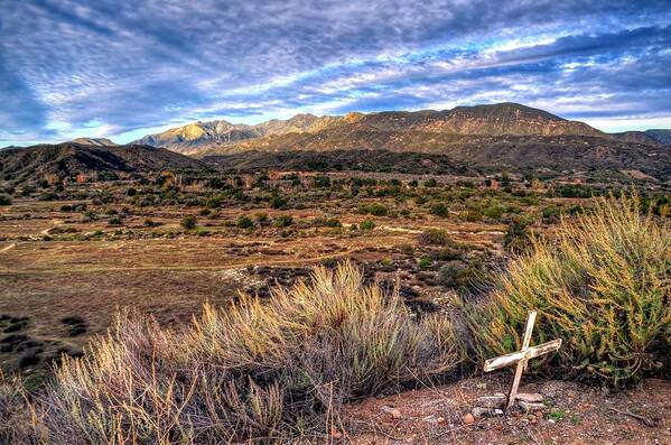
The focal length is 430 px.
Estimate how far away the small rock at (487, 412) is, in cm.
439.6
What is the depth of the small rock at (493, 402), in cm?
460.9
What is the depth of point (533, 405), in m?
4.355
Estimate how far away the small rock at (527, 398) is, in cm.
457.8
